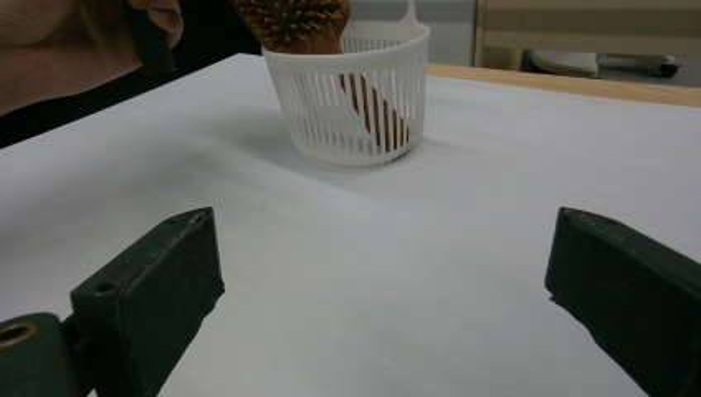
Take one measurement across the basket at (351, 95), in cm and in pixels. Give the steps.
True size ≈ 12.3 cm
Edges: (285, 119), (424, 72)
Size in pixels = sqrt((424 - 285)^2 + (119 - 72)^2) = 147 px
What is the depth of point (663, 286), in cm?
6.2
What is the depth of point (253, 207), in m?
0.282
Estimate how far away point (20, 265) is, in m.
0.263
